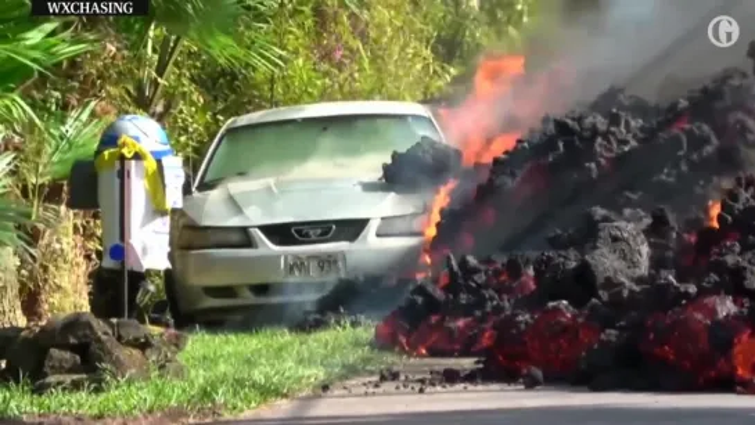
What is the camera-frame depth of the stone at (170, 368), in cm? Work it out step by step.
Edges: (158, 369), (186, 369)
Real size across the line of sight ≈ 12.5 cm
Apparent size = 186 - 158 = 28 px
Focal length ≈ 3290 px
Distance = focal length × real size / apparent size = 3290 × 12.5 / 28 = 1468.8 cm
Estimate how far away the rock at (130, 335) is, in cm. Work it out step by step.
Edges: (108, 323), (151, 335)
Real size across the line of sight ≈ 20.3 cm
Apparent size = √((151 - 108)² + (335 - 323)²) = 45 px
Distance = focal length × real size / apparent size = 3290 × 20.3 / 45 = 1484.2 cm
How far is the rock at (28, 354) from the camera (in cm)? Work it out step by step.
Edges: (30, 327), (30, 380)
Real size across the line of sight ≈ 23.1 cm
Apparent size = 380 - 327 = 53 px
Distance = focal length × real size / apparent size = 3290 × 23.1 / 53 = 1433.9 cm
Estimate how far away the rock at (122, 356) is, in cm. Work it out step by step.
Edges: (89, 345), (149, 372)
Real size across the line of sight ≈ 28.2 cm
Apparent size = √((149 - 89)² + (372 - 345)²) = 66 px
Distance = focal length × real size / apparent size = 3290 × 28.2 / 66 = 1405.7 cm
